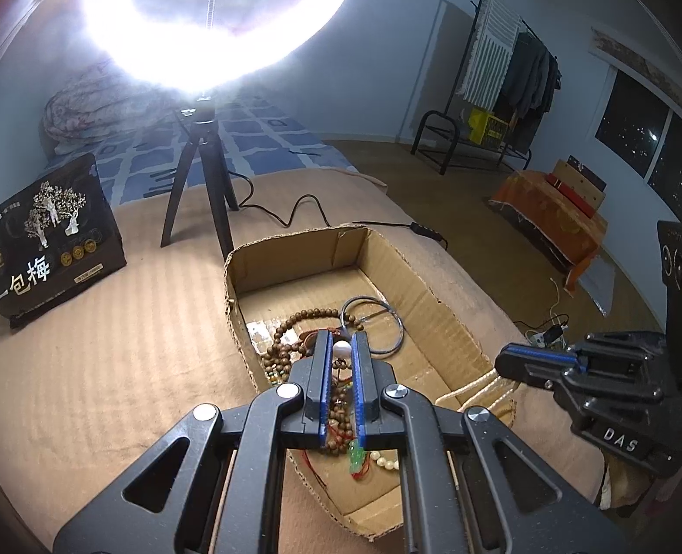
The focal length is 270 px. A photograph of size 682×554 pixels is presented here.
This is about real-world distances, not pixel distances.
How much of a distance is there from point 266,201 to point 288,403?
39.2 cm

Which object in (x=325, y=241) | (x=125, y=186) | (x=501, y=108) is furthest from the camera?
(x=501, y=108)

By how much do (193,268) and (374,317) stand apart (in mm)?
224

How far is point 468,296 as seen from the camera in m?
0.354

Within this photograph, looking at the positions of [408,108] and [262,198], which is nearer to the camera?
[262,198]

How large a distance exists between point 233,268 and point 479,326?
304mm

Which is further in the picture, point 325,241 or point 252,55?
point 325,241

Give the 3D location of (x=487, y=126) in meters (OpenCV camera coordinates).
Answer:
(1.128, -1.141, 1.591)

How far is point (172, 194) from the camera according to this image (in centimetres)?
27.2

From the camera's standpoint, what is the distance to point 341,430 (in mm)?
192

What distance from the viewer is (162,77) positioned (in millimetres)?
154

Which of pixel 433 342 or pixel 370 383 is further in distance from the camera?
pixel 433 342

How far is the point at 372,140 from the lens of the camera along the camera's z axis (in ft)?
6.090

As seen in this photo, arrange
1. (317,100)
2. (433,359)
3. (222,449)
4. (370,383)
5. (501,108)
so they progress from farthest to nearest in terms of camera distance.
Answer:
(501,108)
(317,100)
(433,359)
(370,383)
(222,449)

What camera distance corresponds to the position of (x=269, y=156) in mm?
572

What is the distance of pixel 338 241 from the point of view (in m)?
0.301

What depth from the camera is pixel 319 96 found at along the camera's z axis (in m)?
1.418

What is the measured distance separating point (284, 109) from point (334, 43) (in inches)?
21.21

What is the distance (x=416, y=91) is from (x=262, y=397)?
2.232 m

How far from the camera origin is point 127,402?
0.166 meters

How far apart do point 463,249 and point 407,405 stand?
44.16 inches

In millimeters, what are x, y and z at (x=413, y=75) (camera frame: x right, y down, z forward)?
(542, -1486, 1525)

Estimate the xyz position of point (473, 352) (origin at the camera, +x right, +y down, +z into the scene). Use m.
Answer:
(0.121, 0.069, 0.217)
